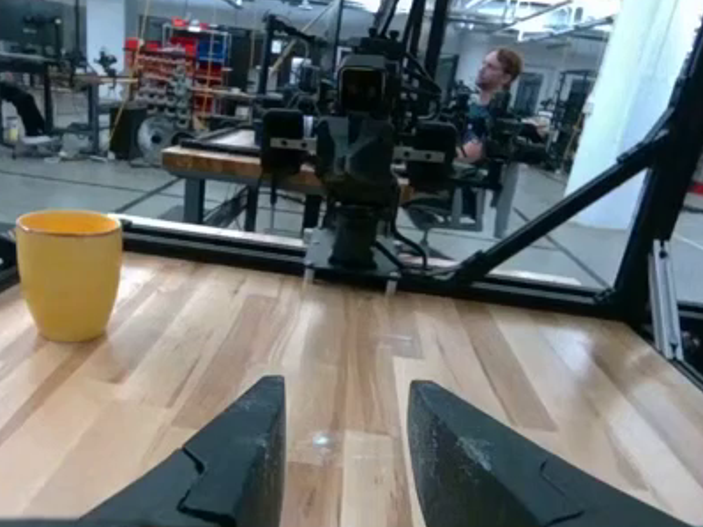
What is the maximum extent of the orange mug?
The true length of the orange mug, not its pixel size, is 12.0 cm.
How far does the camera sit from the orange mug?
The distance from the camera to the orange mug is 46.8 cm.
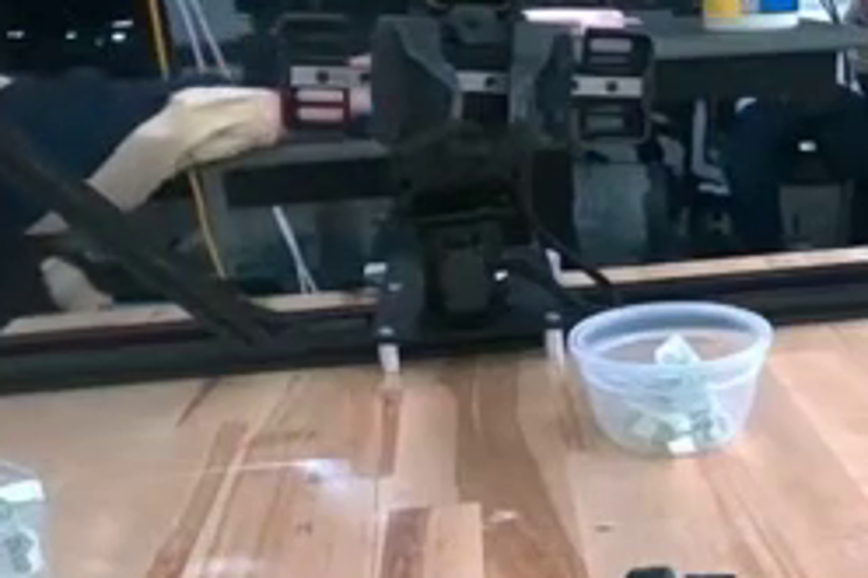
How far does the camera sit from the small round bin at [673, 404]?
The distance from the camera to the small round bin at [673, 404] is 56.1 cm.
